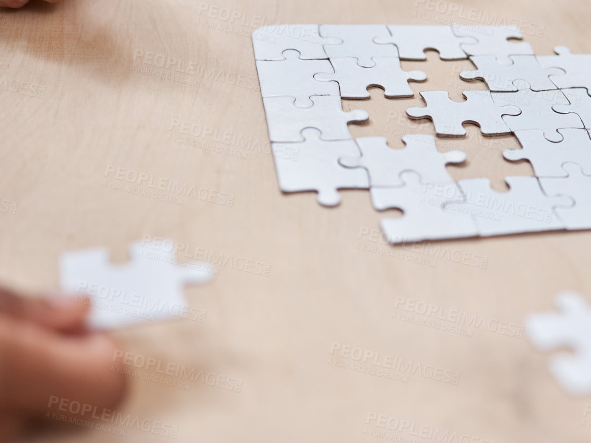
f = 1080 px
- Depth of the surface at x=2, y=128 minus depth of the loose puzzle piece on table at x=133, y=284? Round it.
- 7 cm more distance.
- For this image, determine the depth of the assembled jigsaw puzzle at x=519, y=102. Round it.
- Somewhere near 52 cm.
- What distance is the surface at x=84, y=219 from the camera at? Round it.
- Around 43 cm.
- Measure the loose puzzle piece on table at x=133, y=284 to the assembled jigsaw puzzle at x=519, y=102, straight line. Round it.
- Somewhere around 20 cm.
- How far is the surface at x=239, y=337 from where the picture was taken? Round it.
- 39 cm.
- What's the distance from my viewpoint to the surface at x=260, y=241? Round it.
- About 43 cm from the camera.
